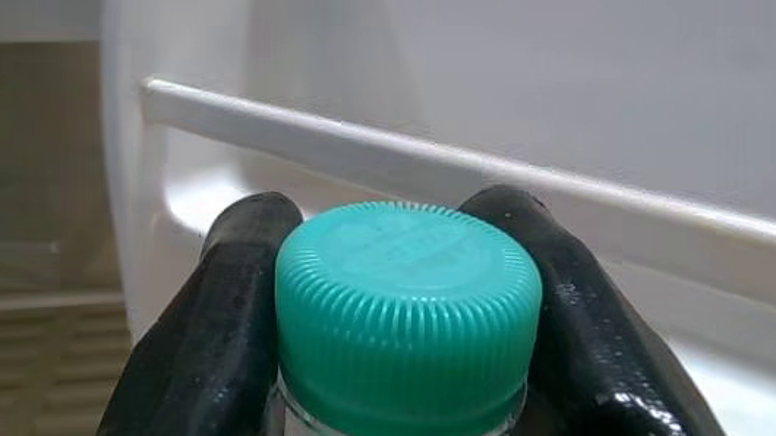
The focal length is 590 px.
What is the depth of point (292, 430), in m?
0.071
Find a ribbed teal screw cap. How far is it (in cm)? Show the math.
Position in the image: (407, 303)
Edge pixels: (276, 313), (534, 337)
Size in the image = √((534 - 276)² + (337 - 313)²) = 259 px
Real size ≈ 2.8 cm
Distance = focal length · real size / size in the image = 590 · 2.8 / 259 = 6.4 cm
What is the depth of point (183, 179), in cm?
21.7
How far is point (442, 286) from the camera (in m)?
0.063
